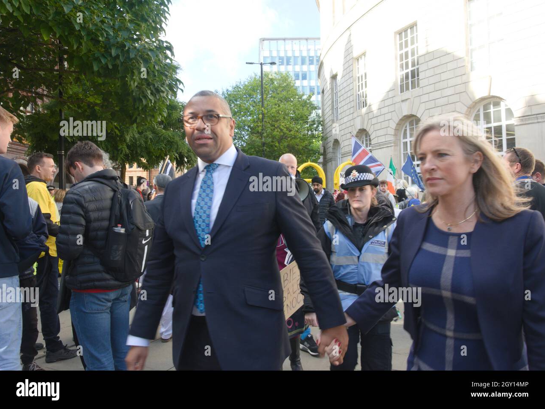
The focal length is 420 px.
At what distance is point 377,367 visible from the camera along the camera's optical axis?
3.28m

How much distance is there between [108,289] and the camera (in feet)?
10.8

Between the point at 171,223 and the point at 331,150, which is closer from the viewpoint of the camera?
the point at 171,223

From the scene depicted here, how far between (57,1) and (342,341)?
24.0 ft

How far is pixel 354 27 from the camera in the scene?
29.8 meters

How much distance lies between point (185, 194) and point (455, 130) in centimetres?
142

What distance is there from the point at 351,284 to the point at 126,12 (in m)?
7.81

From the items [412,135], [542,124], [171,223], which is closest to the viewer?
[171,223]

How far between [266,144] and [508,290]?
40.0m

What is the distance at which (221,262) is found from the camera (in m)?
2.09

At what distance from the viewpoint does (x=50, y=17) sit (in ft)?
22.3

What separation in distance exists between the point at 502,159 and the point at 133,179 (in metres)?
53.0

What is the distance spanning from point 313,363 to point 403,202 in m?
7.34

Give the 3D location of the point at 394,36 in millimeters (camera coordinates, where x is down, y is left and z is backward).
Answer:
(-9963, -7246, -24895)

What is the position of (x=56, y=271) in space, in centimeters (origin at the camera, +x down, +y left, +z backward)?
(81, 261, -509)

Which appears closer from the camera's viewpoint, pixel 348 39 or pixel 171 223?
pixel 171 223

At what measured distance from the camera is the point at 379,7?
85.5 ft

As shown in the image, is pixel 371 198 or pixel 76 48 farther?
pixel 76 48

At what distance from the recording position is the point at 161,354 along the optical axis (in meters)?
5.06

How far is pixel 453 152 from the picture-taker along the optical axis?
1.99m

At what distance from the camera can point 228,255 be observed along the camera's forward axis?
6.87 ft

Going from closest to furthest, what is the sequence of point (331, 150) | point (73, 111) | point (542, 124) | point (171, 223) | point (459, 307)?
point (459, 307), point (171, 223), point (73, 111), point (542, 124), point (331, 150)

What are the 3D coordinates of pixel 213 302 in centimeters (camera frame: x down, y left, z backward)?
(48, 29, -207)
